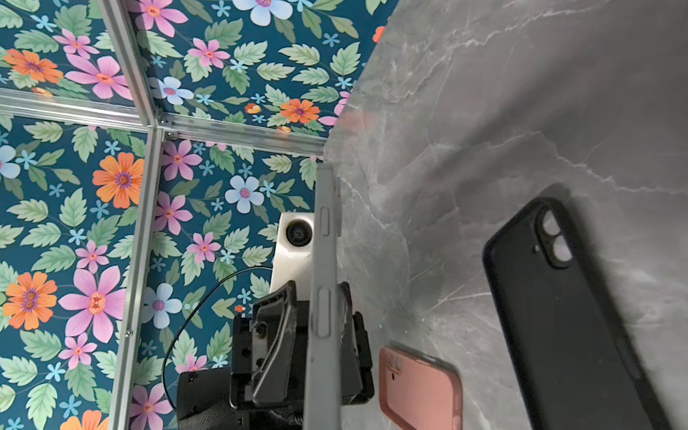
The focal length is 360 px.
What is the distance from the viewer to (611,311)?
201mm

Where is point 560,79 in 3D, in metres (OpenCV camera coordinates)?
(0.138, -0.080, 0.254)

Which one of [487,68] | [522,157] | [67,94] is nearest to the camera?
[522,157]

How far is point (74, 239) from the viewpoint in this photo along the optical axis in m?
0.718

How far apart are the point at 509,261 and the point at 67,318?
806 mm

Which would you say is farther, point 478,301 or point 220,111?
point 220,111

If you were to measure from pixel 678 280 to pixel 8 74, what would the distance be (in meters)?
0.986

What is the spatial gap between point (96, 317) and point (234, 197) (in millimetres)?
379

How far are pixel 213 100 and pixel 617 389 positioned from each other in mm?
781

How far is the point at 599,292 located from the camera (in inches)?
8.10

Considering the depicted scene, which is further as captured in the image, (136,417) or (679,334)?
(136,417)

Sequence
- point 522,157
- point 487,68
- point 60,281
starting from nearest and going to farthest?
point 522,157
point 487,68
point 60,281

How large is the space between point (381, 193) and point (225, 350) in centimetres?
49.8

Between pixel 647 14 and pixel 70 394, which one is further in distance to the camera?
pixel 70 394

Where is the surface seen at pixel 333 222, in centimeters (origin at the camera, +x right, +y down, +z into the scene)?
(-0.4, 0.3, 12.8)

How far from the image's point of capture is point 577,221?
0.229m

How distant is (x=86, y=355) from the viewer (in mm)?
668

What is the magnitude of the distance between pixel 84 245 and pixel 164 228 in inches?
6.38

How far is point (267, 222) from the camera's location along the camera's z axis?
2.834 ft

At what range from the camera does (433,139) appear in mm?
398

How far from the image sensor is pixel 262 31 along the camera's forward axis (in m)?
0.617

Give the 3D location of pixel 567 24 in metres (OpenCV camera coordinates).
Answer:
(0.141, -0.112, 0.254)

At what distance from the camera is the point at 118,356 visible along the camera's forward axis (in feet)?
2.165
